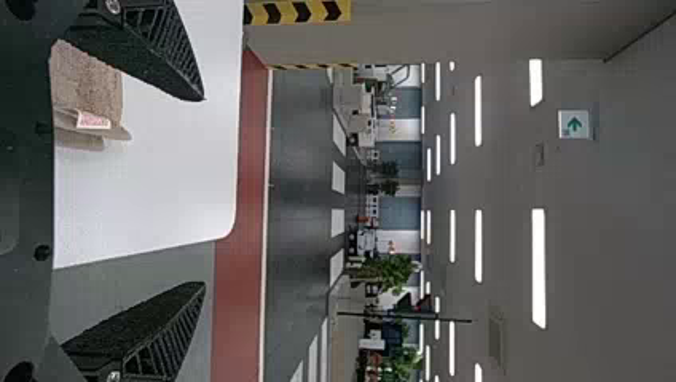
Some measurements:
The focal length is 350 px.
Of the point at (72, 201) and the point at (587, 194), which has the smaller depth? The point at (72, 201).
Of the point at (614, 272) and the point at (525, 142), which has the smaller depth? The point at (614, 272).
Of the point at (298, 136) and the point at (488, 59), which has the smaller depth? The point at (488, 59).
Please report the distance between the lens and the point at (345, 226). 862 centimeters.
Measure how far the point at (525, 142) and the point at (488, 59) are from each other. 187 centimeters.
